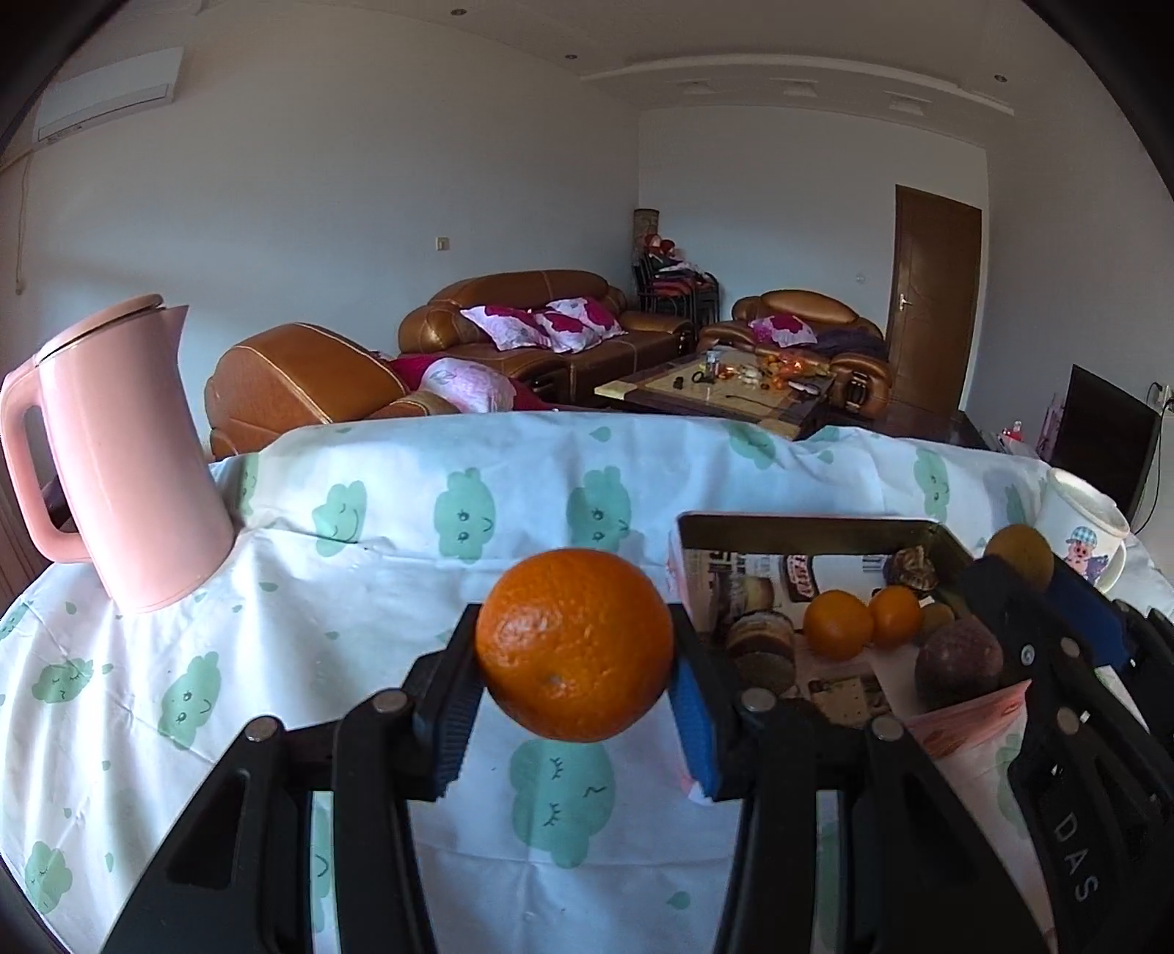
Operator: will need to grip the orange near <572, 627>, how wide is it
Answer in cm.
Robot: 4.4 cm
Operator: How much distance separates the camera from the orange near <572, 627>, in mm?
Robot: 89 mm
